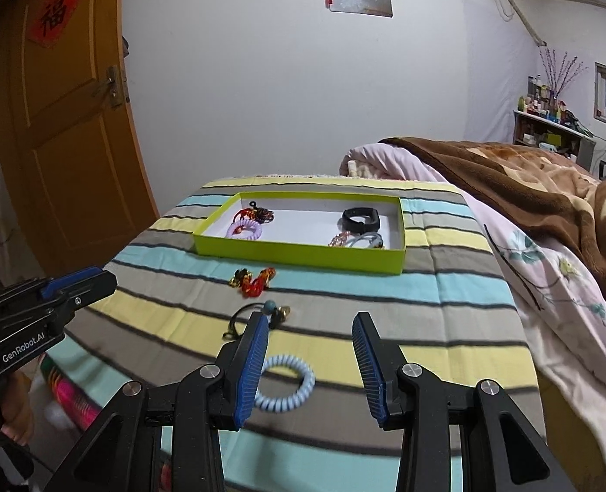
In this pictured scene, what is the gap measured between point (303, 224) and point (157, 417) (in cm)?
36.0

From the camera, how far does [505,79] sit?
137.3 centimetres

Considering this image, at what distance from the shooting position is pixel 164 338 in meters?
0.241

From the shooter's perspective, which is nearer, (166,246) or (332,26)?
(166,246)

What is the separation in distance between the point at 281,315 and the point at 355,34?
1.545 m

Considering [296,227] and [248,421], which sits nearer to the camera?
[248,421]

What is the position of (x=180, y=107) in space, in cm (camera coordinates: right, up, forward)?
(-64.3, 72.8, 115.5)

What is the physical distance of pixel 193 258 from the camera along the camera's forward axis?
362 millimetres

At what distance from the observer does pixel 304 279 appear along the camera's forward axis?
30.4cm

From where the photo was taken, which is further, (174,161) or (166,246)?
(174,161)

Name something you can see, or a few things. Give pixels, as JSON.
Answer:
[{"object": "blue coil band", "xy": [286, 384]}]

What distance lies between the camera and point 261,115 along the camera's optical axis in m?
1.284

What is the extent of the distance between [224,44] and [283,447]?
1510 millimetres

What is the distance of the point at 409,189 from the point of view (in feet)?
1.611

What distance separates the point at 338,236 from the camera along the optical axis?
36.3 centimetres

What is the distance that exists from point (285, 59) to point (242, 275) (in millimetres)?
1309

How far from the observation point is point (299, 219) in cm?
42.4

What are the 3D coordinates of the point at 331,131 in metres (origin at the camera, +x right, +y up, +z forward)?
(0.160, 0.648, 1.414)
